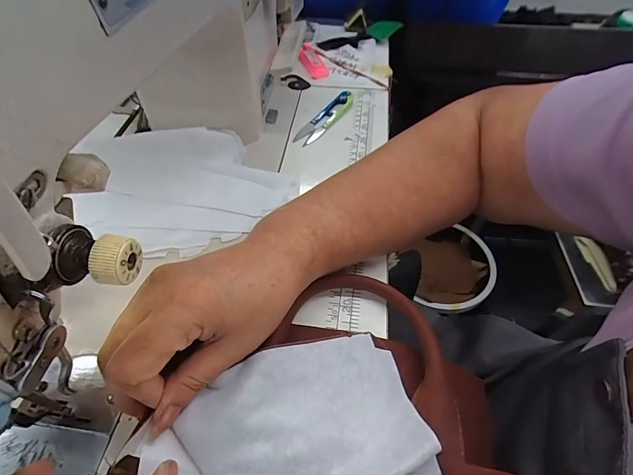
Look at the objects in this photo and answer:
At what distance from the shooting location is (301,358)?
233mm

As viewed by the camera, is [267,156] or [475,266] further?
[475,266]

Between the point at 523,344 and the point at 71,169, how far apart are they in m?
0.445

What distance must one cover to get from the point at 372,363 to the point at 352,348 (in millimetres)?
16

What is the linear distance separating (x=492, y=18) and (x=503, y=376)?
2.056 feet

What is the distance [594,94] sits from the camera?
0.767ft

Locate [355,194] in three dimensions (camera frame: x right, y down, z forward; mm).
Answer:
(28, -31, 265)

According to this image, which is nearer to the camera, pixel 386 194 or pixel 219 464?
pixel 219 464

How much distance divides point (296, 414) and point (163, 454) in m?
0.075

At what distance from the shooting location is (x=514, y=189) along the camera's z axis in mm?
283

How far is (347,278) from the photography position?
0.894ft

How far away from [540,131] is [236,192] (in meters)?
0.244

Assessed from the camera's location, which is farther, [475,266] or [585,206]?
[475,266]

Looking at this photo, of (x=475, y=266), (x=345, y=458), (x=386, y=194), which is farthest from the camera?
(x=475, y=266)

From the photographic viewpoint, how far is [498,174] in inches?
11.24

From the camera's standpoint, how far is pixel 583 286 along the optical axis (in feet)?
1.980

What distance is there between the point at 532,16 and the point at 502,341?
0.644 meters

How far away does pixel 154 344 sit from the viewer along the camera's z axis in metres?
0.177

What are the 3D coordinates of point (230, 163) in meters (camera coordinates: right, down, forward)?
(-0.082, -0.070, 0.354)

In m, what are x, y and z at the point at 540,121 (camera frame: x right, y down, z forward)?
(0.153, -0.079, 0.252)

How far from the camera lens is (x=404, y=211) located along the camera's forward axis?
275 millimetres

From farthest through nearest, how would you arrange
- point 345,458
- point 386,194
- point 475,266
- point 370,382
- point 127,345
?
point 475,266 > point 386,194 > point 370,382 > point 345,458 > point 127,345

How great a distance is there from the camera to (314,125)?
412 millimetres
